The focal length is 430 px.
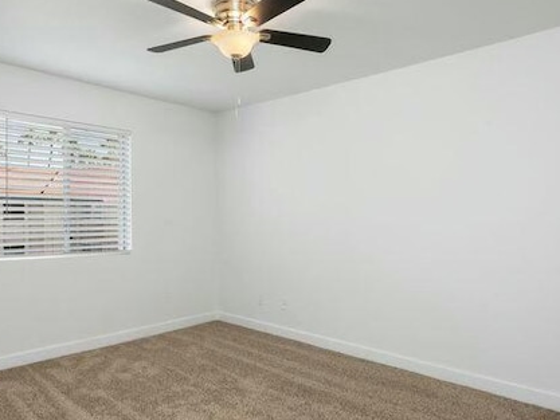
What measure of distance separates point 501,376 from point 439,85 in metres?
2.19

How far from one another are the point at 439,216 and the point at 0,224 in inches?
139

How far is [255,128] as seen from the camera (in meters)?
4.76

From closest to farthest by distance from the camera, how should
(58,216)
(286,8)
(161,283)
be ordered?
(286,8) → (58,216) → (161,283)

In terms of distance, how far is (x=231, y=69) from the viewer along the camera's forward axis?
359cm

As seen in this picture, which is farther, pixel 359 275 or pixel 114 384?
pixel 359 275

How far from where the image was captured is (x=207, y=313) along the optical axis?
196 inches

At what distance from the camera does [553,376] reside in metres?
2.83

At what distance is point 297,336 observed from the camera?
14.0ft

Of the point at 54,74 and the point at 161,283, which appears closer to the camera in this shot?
the point at 54,74

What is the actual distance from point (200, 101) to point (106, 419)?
126 inches

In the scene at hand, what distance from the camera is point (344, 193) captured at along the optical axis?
3.99 metres

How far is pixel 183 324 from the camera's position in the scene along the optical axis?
469 centimetres

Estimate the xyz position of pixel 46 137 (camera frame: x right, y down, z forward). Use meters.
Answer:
(-2.09, -0.64, 3.76)

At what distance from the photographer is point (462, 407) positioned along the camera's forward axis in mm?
2820

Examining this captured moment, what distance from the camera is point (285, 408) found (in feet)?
9.01

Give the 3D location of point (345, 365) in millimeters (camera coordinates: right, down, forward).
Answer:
(549, 1318, 3576)

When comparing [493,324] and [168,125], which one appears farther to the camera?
[168,125]

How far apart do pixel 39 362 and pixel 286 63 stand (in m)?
3.23

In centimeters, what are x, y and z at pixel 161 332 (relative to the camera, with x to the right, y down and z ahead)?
(-127, 131, 447)

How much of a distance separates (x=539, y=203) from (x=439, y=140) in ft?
2.76

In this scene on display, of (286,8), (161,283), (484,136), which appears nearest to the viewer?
(286,8)

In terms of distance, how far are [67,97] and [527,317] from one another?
4080mm
